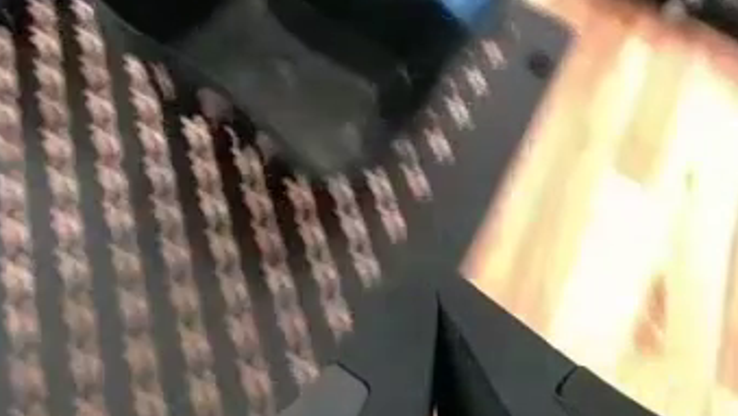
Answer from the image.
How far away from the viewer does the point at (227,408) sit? 0.147 m.
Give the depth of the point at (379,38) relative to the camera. 0.209 m.
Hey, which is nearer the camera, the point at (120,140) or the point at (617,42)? The point at (120,140).
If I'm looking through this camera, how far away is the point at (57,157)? 0.170 m.
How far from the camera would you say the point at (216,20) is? 0.194 m.
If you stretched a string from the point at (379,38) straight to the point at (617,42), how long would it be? 0.347 m.
